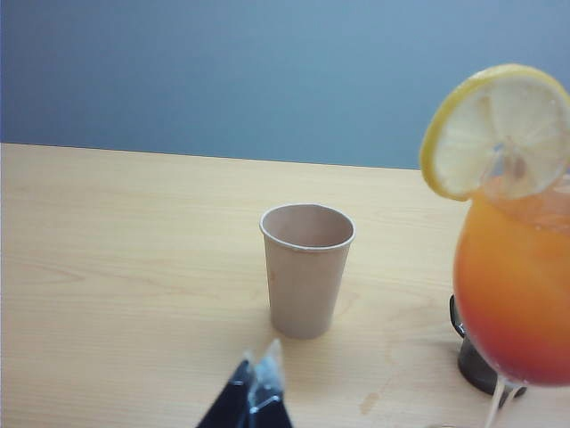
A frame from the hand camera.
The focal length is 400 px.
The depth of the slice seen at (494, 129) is 6.0in.
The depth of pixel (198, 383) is 11.4in.
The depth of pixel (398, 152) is 27.7in.
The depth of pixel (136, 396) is 10.9in.
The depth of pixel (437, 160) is 6.1in.
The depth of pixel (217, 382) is 11.4in.
